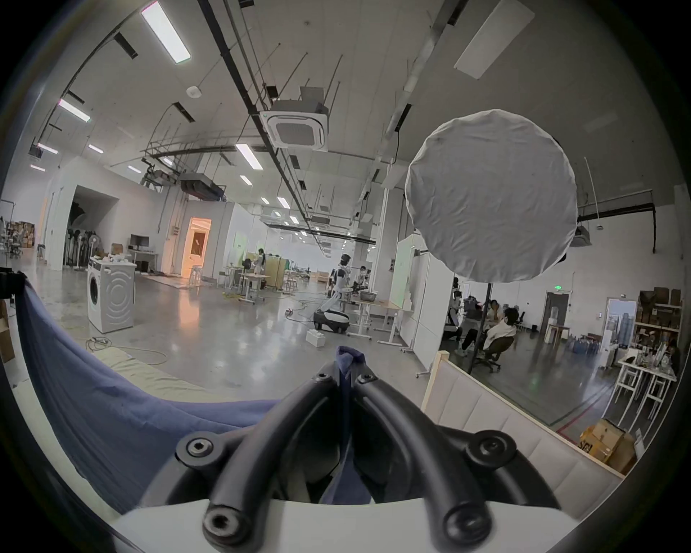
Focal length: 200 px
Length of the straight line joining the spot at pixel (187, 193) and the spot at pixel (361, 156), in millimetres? 5928 mm
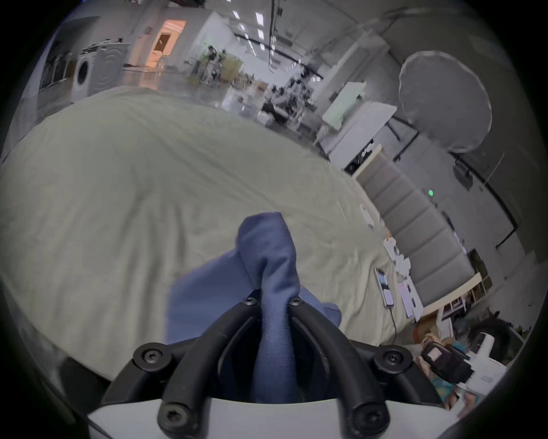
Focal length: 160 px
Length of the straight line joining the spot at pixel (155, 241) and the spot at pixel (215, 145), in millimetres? 382 mm
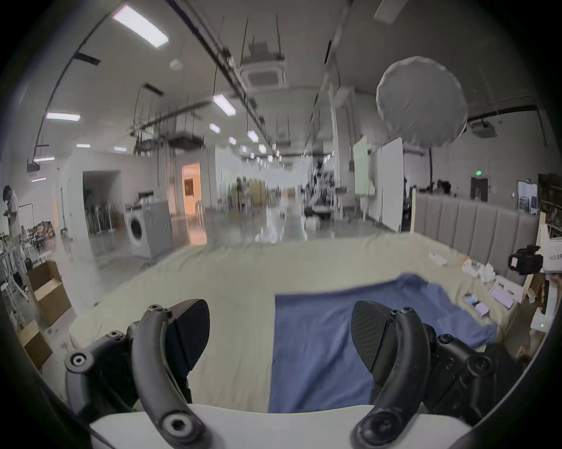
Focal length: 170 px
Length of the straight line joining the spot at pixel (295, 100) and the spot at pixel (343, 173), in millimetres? 3850 mm
